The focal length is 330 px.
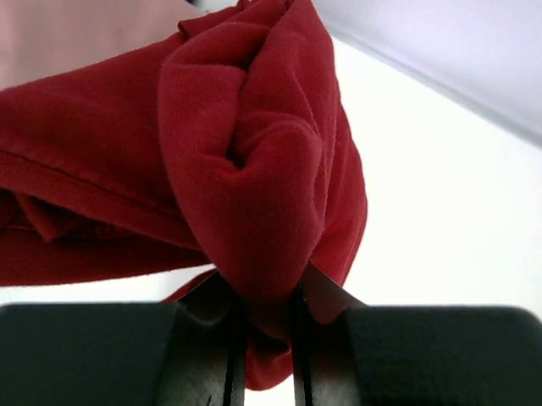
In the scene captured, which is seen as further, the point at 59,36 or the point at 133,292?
the point at 133,292

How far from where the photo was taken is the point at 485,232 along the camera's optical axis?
0.37 metres

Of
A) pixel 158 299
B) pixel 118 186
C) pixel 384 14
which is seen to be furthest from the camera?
pixel 158 299

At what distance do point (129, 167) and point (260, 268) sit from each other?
53mm

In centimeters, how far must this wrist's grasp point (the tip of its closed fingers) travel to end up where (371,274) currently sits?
23.7

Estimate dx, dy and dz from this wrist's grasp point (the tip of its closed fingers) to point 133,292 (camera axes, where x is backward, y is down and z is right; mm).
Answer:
(-183, 70, -140)

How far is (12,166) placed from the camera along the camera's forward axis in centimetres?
8.8

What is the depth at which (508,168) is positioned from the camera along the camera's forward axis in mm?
367

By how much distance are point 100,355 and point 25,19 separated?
0.867ft

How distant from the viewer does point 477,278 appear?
14.41 inches

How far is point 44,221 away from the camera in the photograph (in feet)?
0.34

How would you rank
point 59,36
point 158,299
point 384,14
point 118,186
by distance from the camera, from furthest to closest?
point 158,299, point 384,14, point 59,36, point 118,186

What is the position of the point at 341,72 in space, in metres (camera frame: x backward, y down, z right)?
(-0.344, -0.140, 0.071)

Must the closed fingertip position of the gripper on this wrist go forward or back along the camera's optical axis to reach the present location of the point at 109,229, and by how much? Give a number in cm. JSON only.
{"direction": "back", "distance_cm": 3.7}

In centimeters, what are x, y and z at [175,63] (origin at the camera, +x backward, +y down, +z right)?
(-9.9, -4.3, -2.9)

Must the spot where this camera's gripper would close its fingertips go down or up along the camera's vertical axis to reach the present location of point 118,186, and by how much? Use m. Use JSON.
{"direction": "up", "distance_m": 0.023}

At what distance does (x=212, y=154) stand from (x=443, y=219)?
343mm

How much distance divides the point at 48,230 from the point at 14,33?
0.605ft

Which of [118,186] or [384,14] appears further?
[384,14]

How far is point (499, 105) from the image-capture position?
1.155ft

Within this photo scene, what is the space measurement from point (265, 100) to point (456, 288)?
1.177 ft

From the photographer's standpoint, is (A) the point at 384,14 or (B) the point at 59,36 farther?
(A) the point at 384,14

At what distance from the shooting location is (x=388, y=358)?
0.03m

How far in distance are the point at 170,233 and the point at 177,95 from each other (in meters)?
0.04

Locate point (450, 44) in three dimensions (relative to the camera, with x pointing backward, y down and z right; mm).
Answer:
(-297, -146, 161)

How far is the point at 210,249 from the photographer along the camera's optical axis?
8.2cm

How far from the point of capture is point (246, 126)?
0.300 feet
